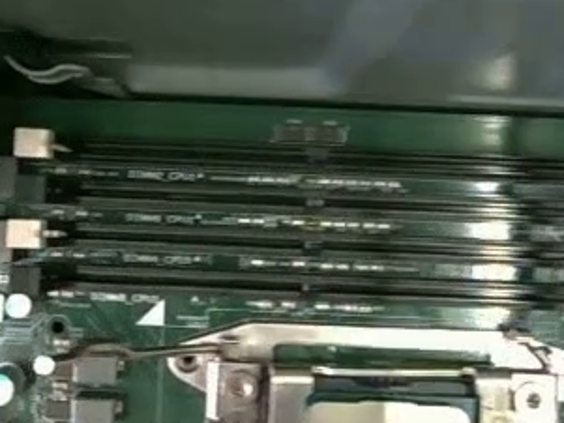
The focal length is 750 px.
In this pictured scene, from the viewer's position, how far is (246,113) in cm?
18.1

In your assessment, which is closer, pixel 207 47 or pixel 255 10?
pixel 255 10

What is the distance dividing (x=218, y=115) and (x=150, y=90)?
0.058ft

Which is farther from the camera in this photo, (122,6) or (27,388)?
(27,388)

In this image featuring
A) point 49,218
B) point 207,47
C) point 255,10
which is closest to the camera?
point 255,10

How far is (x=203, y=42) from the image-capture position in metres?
0.146

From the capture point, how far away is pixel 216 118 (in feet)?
0.592

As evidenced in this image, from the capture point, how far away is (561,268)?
0.184 m

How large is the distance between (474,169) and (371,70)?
0.044 meters

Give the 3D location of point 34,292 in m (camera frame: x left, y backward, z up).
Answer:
(0.054, -0.160, -0.018)

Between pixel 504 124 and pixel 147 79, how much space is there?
0.287 feet

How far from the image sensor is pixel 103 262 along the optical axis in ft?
0.583

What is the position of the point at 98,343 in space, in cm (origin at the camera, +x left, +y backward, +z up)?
(4.5, -17.8, -3.2)

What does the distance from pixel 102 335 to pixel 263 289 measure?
41 millimetres

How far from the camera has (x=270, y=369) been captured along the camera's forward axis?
0.175m

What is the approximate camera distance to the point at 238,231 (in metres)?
0.180

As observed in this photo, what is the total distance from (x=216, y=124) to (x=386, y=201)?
0.045 m

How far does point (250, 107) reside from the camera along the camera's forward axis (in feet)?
0.594

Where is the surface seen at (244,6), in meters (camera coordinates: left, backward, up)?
(0.006, -0.121, 0.034)

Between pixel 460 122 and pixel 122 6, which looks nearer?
pixel 122 6

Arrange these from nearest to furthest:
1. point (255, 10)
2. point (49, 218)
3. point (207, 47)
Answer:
1. point (255, 10)
2. point (207, 47)
3. point (49, 218)

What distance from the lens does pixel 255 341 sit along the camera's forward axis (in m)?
0.180

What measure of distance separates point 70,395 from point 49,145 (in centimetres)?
6.1
